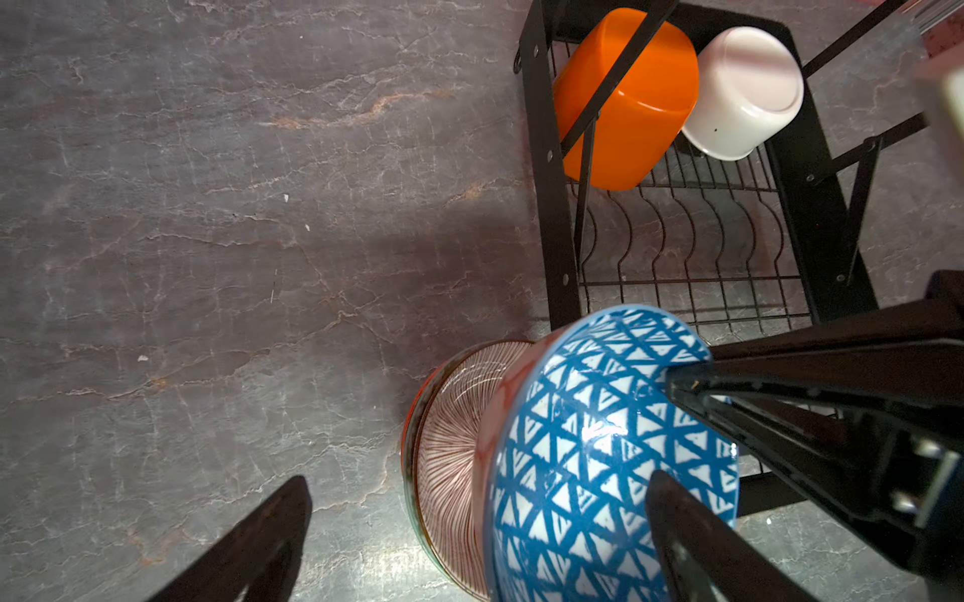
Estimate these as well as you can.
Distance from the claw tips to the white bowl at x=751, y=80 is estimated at 39.6 cm.
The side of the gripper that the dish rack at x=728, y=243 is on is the right.
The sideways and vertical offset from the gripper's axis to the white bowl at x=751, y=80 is 24.5 cm right and 11.5 cm up.
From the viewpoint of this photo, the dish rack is 33.0 cm away.
